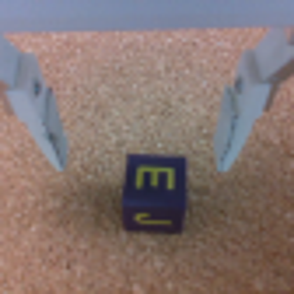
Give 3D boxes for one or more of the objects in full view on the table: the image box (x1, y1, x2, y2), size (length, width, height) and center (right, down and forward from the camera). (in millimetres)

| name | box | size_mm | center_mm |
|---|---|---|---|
| purple letter cube | [122, 154, 186, 231] | [35, 35, 36] | [5, 30, 221] |

